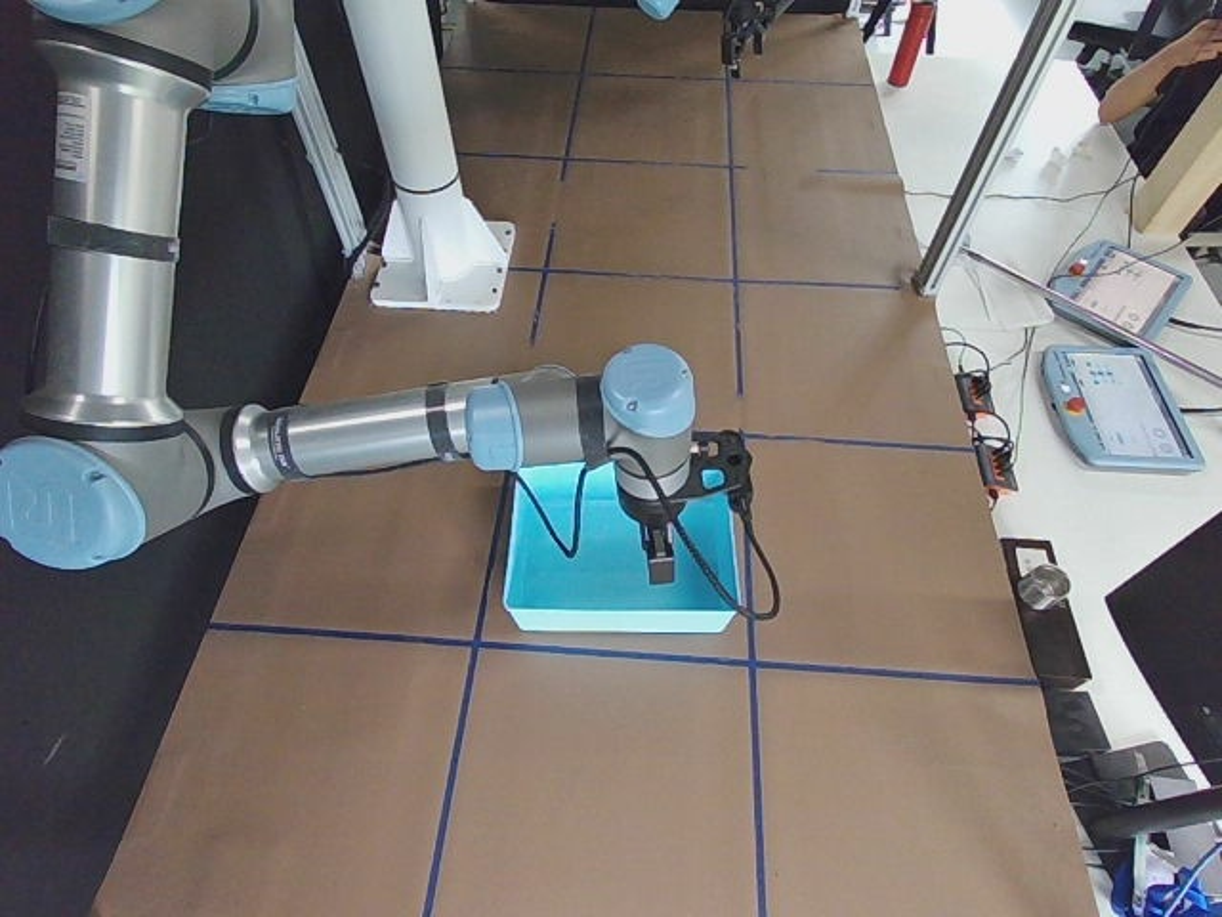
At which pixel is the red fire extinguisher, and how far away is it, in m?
(917, 29), 1.955 m
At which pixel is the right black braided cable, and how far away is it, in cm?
(569, 549), 110.4 cm
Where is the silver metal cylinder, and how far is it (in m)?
(1047, 585), 1.090 m
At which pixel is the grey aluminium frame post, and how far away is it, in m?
(1043, 31), 1.029 m
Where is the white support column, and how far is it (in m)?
(438, 251), 1.371 m
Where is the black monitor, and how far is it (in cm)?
(1169, 612), 90.6 cm
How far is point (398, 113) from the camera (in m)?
1.15
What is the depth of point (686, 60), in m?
1.97
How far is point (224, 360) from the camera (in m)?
1.19
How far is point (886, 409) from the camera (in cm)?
127.2
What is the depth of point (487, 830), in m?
0.89
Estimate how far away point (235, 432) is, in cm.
70.9
